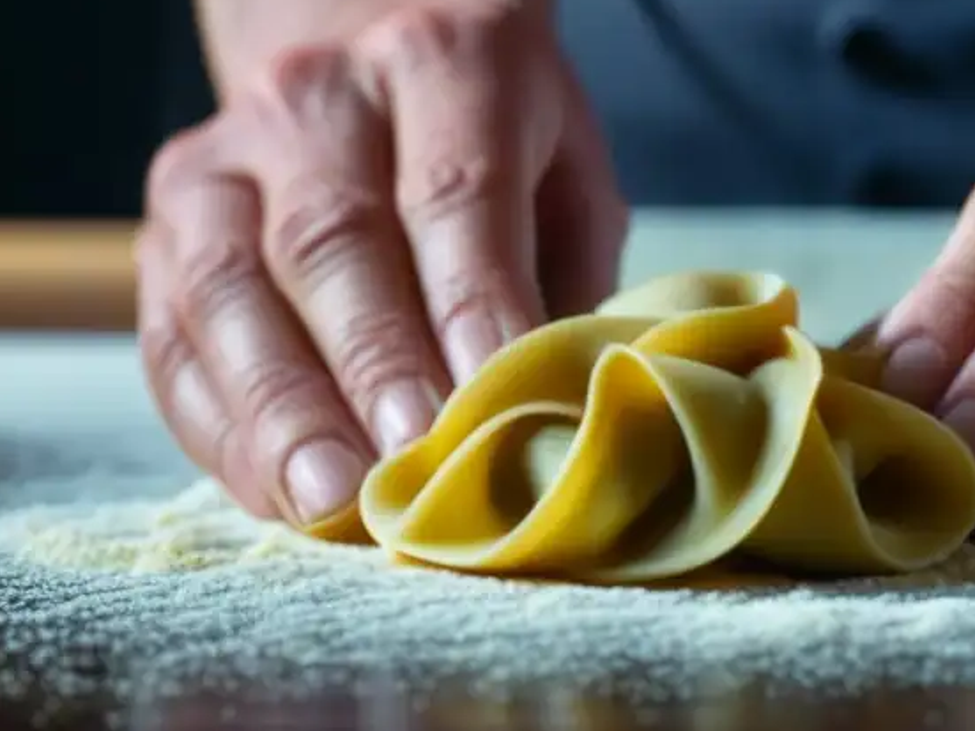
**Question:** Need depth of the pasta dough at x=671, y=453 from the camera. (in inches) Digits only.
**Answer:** 27.3

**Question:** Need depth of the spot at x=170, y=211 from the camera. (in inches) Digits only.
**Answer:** 31.6

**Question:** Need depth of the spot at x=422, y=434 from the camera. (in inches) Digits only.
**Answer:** 28.7

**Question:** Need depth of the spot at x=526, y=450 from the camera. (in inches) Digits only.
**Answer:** 27.7

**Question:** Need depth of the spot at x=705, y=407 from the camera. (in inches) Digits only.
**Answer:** 27.0

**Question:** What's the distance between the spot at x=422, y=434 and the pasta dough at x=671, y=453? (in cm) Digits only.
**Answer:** 6.3

